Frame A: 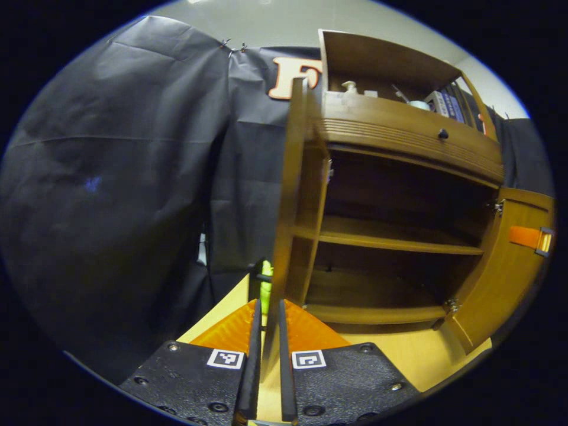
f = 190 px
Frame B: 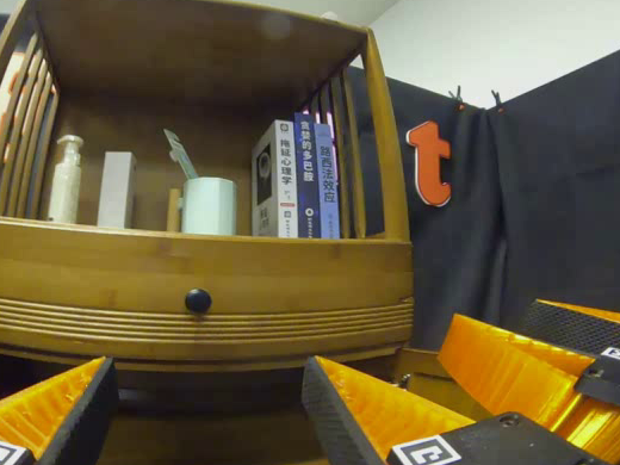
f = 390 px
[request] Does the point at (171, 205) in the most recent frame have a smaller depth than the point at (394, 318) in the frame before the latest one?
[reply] Nope
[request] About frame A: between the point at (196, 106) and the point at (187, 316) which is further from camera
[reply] The point at (187, 316)
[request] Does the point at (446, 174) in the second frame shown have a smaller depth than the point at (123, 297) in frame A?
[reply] Nope
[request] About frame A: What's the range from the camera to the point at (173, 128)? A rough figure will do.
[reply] 407 mm
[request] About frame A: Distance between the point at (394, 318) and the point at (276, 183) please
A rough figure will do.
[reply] 694 mm
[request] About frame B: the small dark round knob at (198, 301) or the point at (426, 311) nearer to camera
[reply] The small dark round knob at (198, 301)
